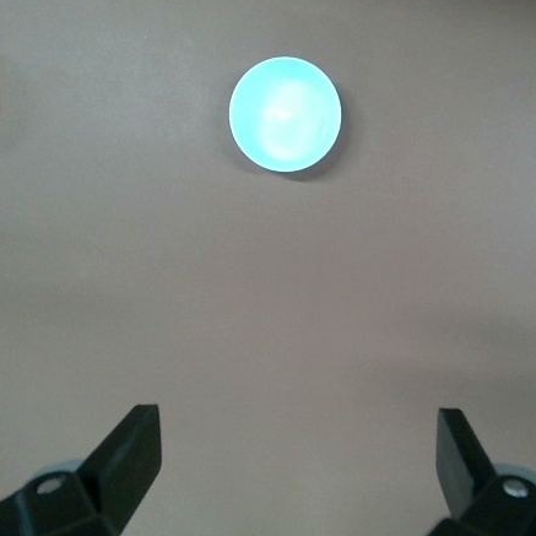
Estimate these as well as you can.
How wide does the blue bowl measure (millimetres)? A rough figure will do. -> 119 millimetres.
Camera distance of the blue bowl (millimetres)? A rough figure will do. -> 531 millimetres.
